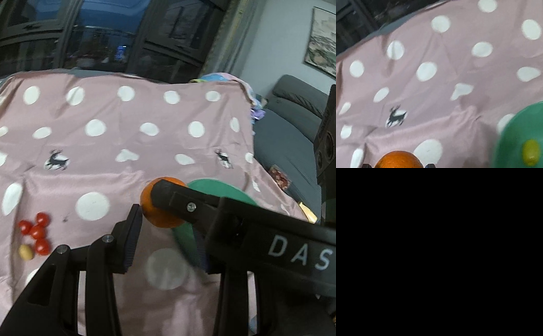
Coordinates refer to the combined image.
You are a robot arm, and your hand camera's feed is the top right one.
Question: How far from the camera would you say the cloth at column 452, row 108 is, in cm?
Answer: About 34.3 cm

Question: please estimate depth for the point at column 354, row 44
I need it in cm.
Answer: About 117.5 cm

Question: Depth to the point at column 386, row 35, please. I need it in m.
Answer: About 0.586 m

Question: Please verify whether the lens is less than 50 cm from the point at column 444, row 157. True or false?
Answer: True

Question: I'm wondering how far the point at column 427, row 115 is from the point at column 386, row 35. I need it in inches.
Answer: About 14.6 in

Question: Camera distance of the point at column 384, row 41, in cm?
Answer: About 58.7 cm

